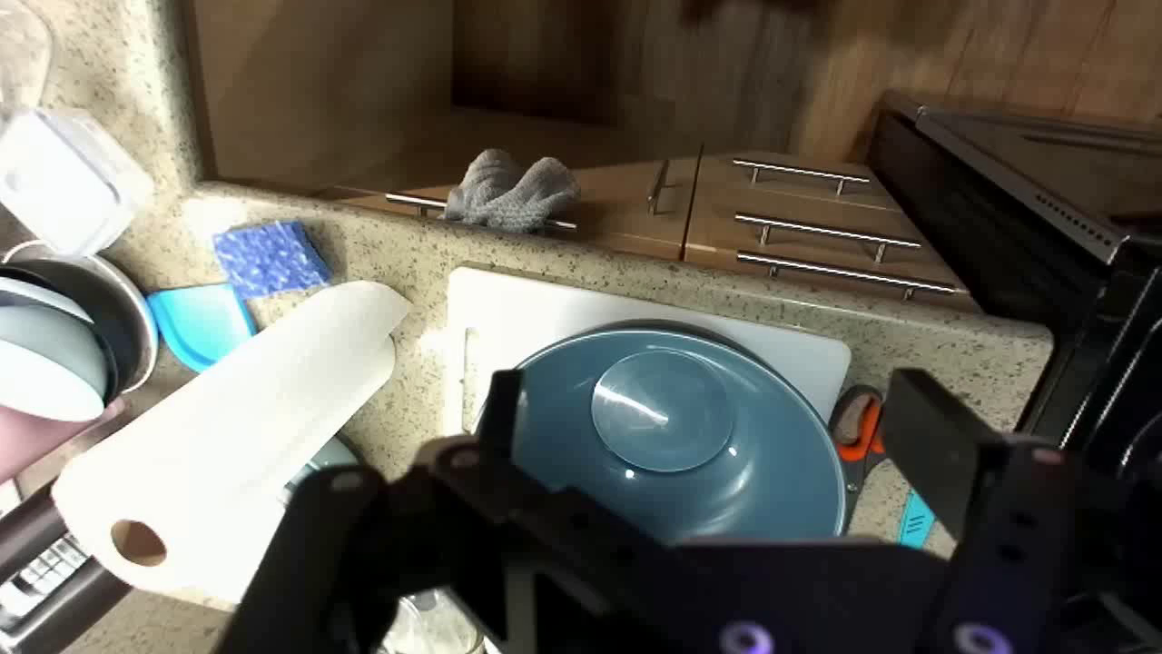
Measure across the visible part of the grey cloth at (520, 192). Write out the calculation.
Real span ≈ 11.6 cm
Opposite edges: (460, 183), (571, 201)
Span in the image = √((571 − 460)² + (201 − 183)²) = 112 px
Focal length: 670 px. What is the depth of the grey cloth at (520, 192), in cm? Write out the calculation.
Depth = focal length × real span / span in the image = 670 × 11.6 / 112 = 69.4 cm
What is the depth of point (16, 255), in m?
0.66
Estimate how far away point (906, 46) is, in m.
1.19
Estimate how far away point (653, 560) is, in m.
0.08
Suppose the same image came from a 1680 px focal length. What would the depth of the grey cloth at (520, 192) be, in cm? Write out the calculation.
Depth = focal length × real span / span in the image = 1680 × 11.6 / 112 = 174.0 cm
